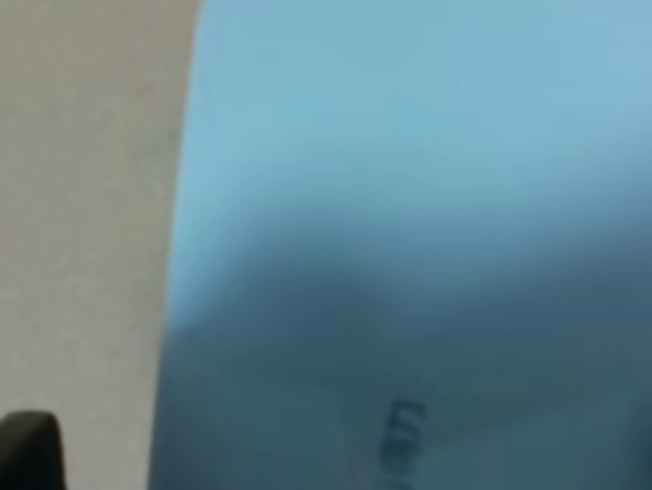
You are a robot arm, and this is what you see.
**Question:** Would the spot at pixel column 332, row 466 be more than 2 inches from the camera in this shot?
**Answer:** Yes

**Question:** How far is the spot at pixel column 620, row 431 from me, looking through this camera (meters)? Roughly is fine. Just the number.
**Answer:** 0.11

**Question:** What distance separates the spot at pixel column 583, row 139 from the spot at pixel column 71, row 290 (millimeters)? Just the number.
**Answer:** 68

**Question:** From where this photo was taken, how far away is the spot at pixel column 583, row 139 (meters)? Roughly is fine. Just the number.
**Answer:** 0.11

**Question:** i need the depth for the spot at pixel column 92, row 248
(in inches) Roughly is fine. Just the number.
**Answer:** 5

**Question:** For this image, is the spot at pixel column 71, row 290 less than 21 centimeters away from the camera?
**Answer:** Yes

